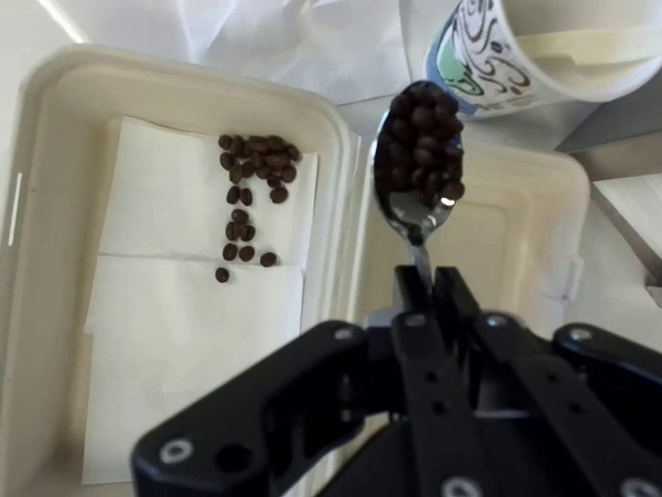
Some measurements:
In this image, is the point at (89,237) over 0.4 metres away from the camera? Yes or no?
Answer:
no
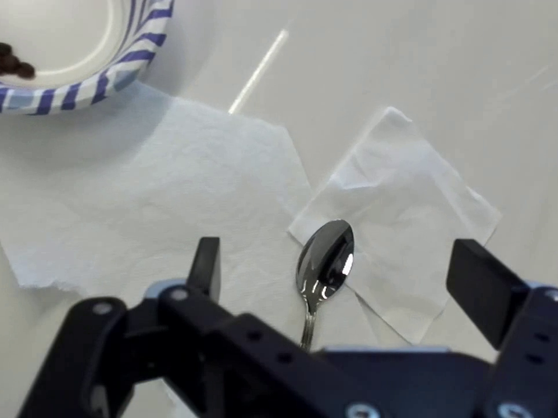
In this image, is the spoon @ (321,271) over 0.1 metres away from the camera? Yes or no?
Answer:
yes
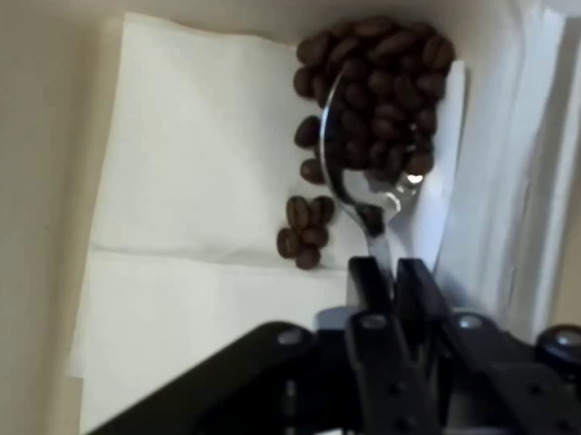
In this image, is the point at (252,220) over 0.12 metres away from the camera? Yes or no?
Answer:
yes
